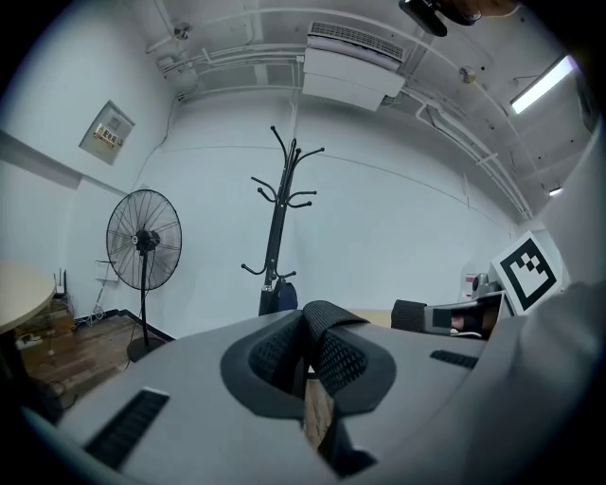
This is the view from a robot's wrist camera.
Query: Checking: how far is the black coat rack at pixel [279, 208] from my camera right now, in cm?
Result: Roughly 65.2 centimeters.
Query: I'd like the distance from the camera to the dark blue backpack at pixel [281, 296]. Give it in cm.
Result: About 61.6 centimeters.
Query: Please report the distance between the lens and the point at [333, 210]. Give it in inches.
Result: About 50.5 inches from the camera.
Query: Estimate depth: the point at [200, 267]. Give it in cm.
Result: Looks like 113.2 centimeters.
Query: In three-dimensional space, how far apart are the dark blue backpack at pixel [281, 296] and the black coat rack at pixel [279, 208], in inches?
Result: Estimated: 15.7 inches.
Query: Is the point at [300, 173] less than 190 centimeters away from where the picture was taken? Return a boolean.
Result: true
